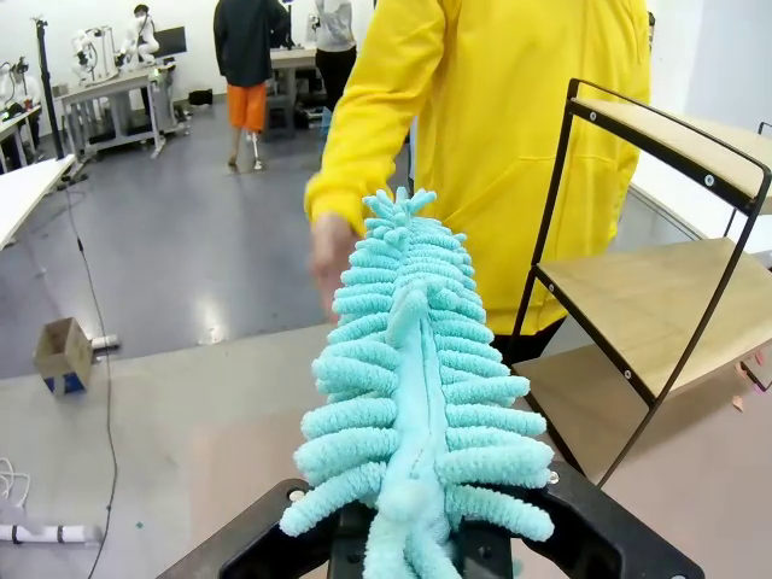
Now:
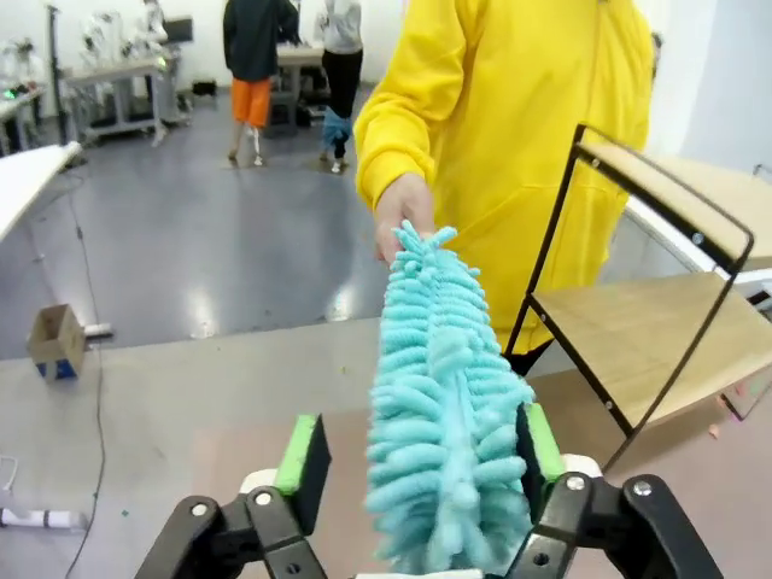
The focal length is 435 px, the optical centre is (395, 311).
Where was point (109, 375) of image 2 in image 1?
[117, 386]
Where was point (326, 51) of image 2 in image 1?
[319, 50]
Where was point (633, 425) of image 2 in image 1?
[656, 394]
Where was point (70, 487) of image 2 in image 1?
[83, 500]
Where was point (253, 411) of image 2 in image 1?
[264, 414]
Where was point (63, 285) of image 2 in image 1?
[67, 299]
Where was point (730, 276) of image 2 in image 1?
[746, 221]
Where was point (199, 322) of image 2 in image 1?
[206, 328]
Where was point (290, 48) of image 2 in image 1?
[283, 51]
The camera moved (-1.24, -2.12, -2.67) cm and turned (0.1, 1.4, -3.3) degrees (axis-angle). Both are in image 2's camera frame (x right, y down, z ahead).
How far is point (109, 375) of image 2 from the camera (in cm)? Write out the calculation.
Same point in image 1: (117, 386)
Lens distortion: too large to triangulate
Depth ~ 157.4 cm
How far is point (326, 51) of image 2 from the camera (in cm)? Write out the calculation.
Same point in image 1: (319, 50)
Lens distortion: too large to triangulate
Depth ~ 282.1 cm
